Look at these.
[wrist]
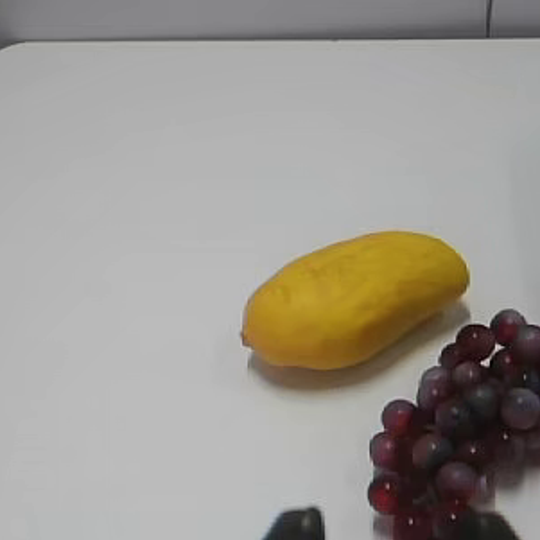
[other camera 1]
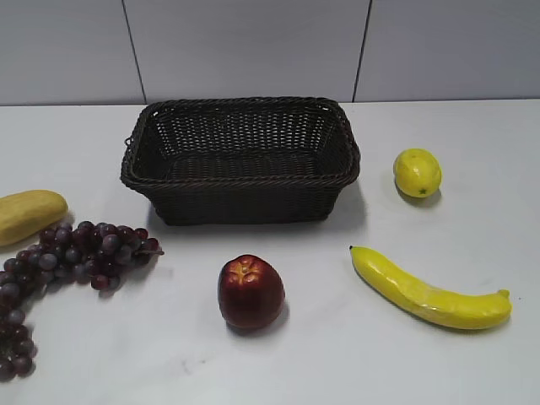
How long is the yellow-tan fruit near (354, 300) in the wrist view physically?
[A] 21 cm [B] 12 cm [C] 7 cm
[B]
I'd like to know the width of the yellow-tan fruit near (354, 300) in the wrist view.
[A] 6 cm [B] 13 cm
[A]
